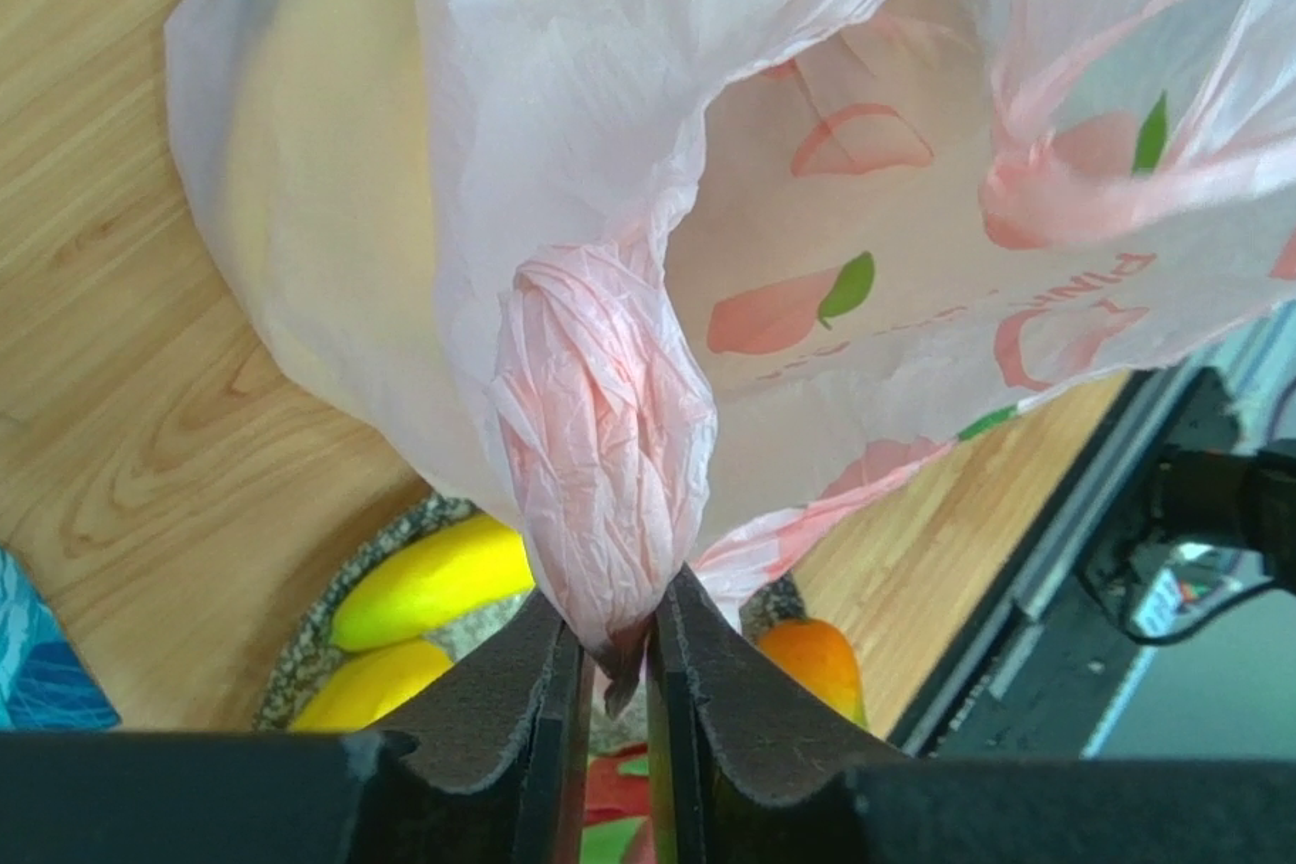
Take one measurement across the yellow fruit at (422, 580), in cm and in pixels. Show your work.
Real size ~ 3.1 cm
Edges: (408, 546), (441, 625)
Size in pixels = sqrt((441 - 408)**2 + (625 - 546)**2) = 86 px
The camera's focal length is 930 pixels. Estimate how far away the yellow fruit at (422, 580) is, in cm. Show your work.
Depth = focal length * real size / size in pixels = 930 * 3.1 / 86 = 33.5 cm
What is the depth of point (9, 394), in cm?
30.1
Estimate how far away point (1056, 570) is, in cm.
58.5
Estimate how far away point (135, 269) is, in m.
0.317
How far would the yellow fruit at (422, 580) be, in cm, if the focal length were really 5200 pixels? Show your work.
Depth = focal length * real size / size in pixels = 5200 * 3.1 / 86 = 187.4 cm
